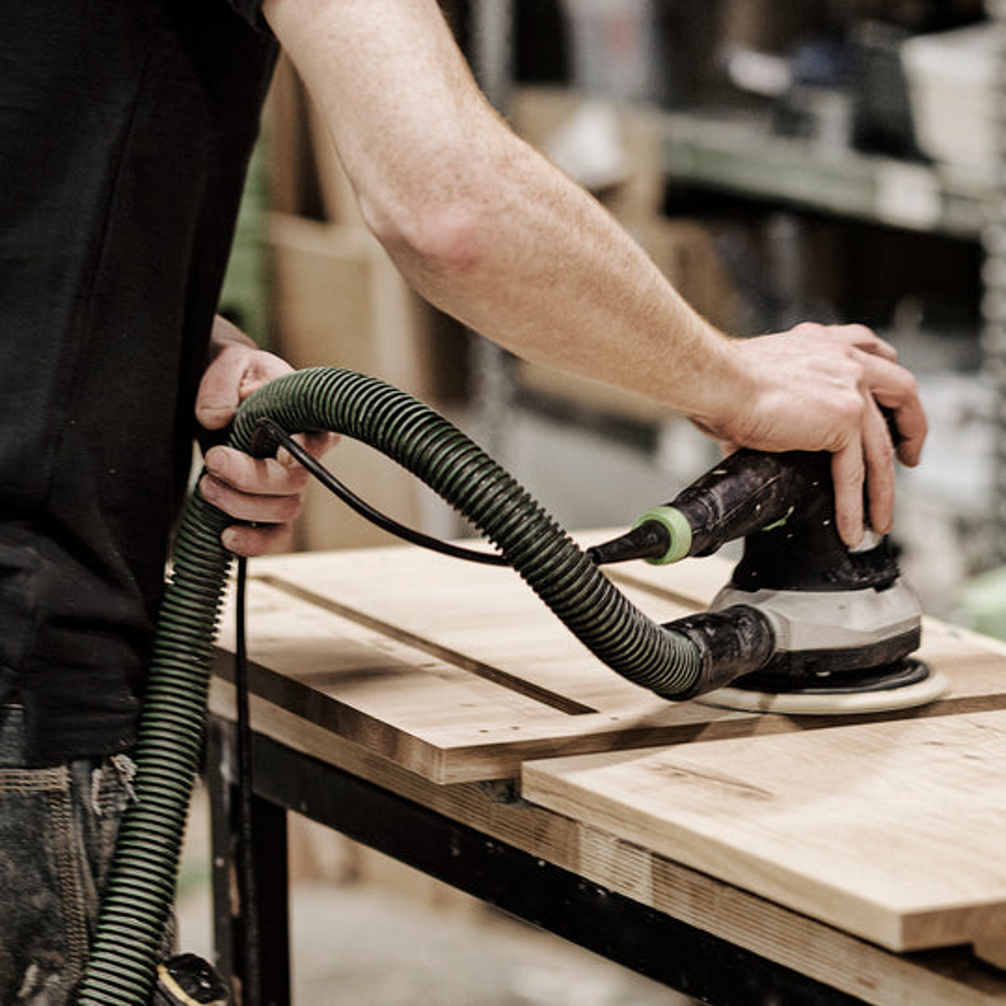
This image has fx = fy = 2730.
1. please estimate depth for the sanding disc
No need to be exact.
approximately 1.6 m
